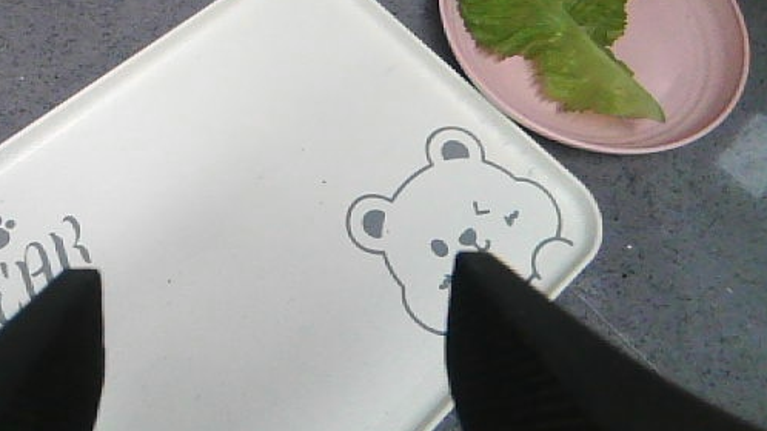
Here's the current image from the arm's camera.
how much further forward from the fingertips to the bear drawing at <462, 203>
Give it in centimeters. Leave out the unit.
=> 29.3
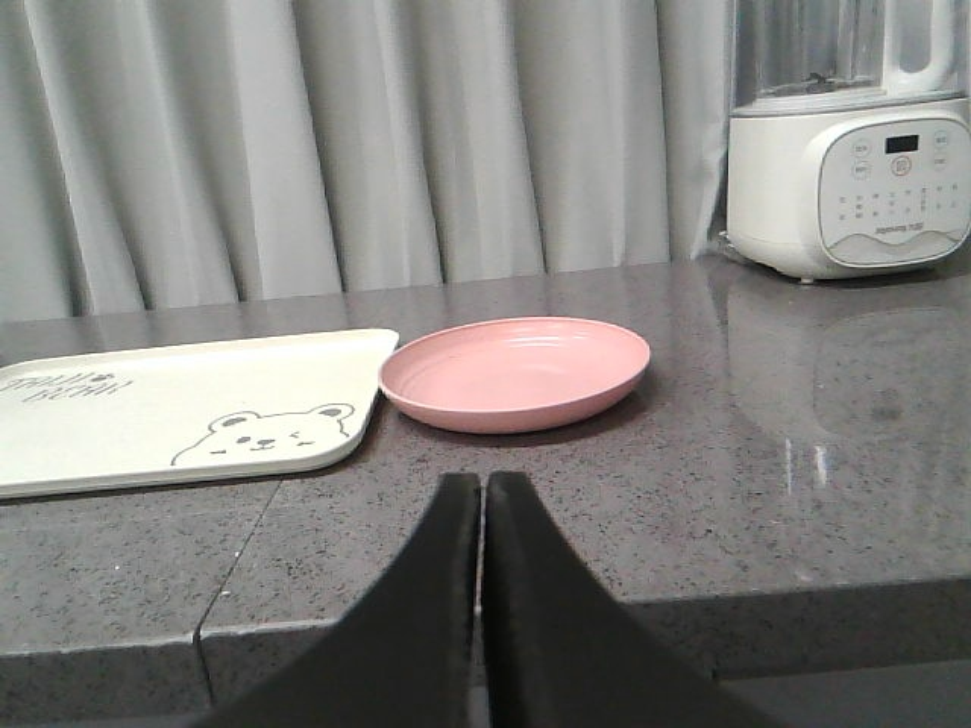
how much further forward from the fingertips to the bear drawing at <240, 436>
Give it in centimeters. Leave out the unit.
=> 36.4
